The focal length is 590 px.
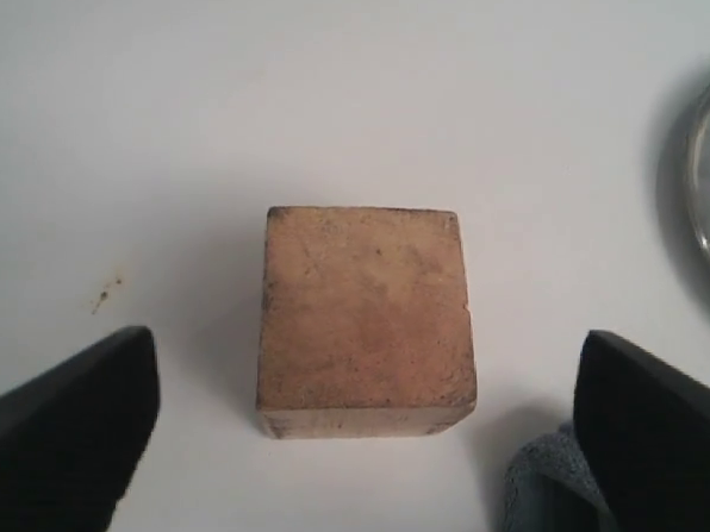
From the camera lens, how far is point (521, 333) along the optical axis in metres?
0.305

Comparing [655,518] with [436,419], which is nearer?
[655,518]

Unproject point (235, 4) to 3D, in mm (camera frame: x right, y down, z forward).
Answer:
(-77, -168, 372)

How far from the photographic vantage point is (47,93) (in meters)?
0.335

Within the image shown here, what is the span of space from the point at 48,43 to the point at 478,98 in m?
0.260

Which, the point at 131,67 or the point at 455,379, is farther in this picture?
the point at 131,67

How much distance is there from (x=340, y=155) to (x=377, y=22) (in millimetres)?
105

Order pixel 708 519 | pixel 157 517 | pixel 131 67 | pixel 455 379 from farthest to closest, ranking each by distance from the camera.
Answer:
pixel 131 67 > pixel 157 517 > pixel 455 379 > pixel 708 519

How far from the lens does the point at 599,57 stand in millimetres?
380

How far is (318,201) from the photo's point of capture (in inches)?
12.78

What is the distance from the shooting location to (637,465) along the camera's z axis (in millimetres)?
100

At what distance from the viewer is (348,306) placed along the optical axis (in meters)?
0.221

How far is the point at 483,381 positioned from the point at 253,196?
0.155 metres

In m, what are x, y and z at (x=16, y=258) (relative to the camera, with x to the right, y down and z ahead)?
(-0.169, -0.004, 0.298)

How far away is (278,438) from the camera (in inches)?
10.73

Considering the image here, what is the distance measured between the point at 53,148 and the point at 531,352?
0.278m

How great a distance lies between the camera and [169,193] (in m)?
0.318

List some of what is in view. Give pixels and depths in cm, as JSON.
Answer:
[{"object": "wooden cube", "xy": [363, 314], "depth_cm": 22.0}, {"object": "nearby towel", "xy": [534, 494], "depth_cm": 25.6}]
